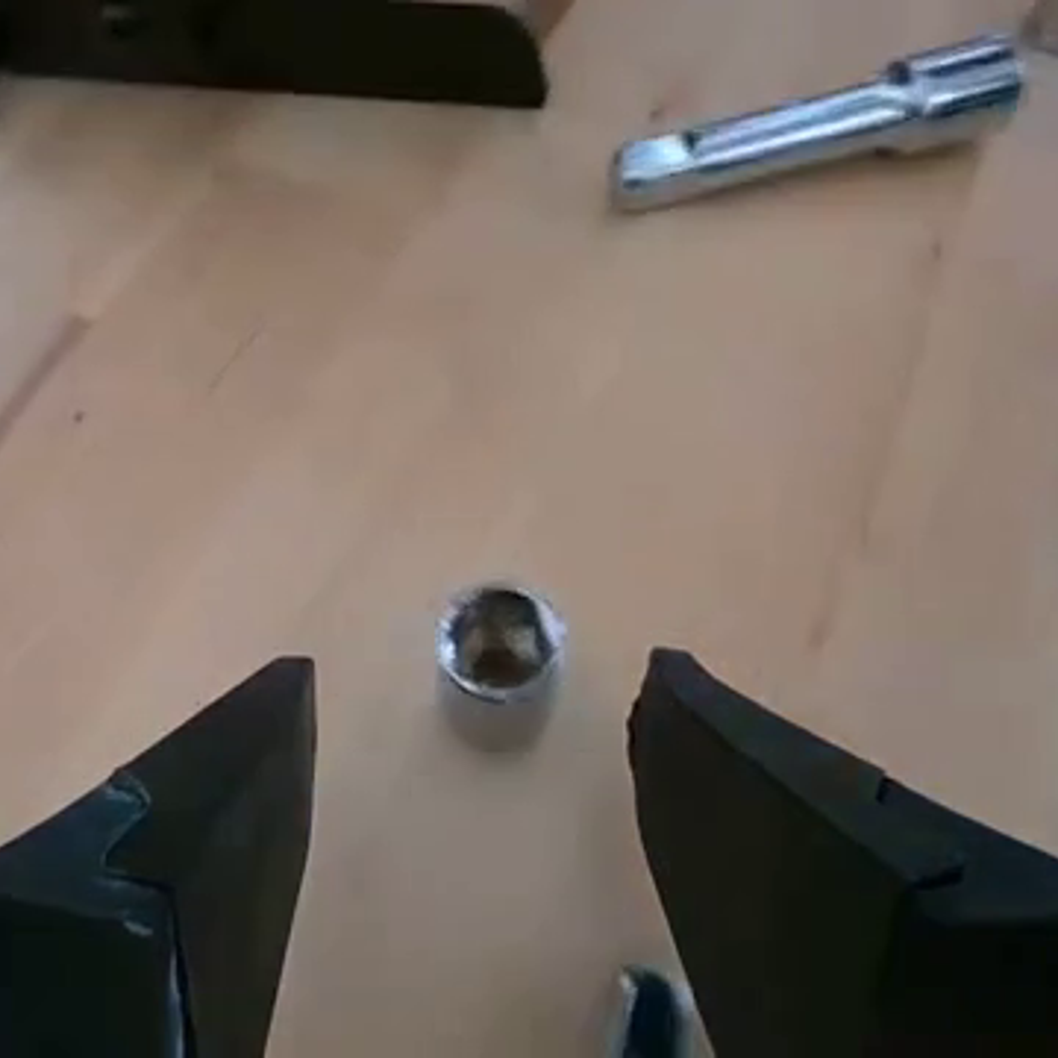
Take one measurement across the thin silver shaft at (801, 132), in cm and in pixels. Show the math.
Real size ≈ 7.2 cm
Edge pixels: (614, 179), (1021, 77)
Size in pixels = √((1021 − 614)² + (179 − 77)²) = 420 px
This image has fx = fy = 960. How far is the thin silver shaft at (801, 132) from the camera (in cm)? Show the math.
Depth = focal length × real size / size in pixels = 960 × 7.2 / 420 = 16.5 cm
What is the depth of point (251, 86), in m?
0.195
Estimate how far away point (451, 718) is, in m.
0.129
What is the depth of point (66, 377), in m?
0.164
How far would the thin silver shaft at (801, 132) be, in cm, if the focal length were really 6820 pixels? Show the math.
Depth = focal length × real size / size in pixels = 6820 × 7.2 / 420 = 116.9 cm
